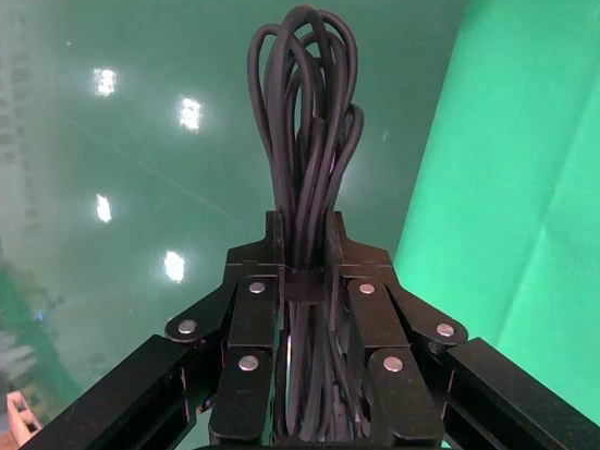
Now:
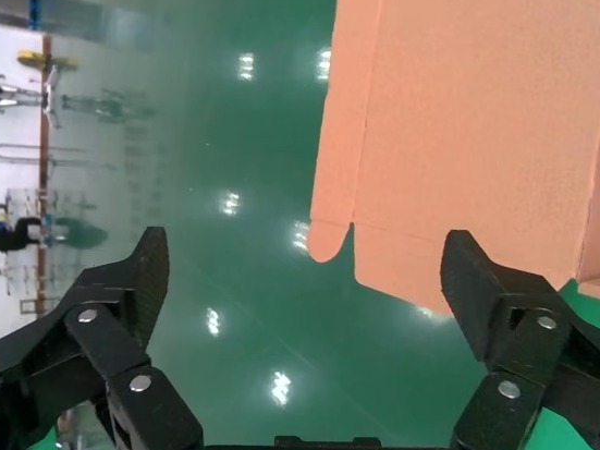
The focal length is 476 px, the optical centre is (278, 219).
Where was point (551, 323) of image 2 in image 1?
on the gripper
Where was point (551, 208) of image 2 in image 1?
out of view
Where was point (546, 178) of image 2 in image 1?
out of view
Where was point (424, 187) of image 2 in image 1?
out of view
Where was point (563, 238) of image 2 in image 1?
out of view
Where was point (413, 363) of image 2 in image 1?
hidden
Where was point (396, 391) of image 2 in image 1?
hidden
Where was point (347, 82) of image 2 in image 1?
out of view
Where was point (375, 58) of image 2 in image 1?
out of view
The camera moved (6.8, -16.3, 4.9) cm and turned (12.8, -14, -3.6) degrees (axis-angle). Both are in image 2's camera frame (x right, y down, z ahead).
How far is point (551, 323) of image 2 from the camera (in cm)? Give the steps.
Same point in image 1: it moves with the camera, so can't triangulate
Depth ~ 11.0 cm
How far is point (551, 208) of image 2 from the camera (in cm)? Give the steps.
Same point in image 1: out of view, so can't triangulate
Depth ~ 28.0 cm
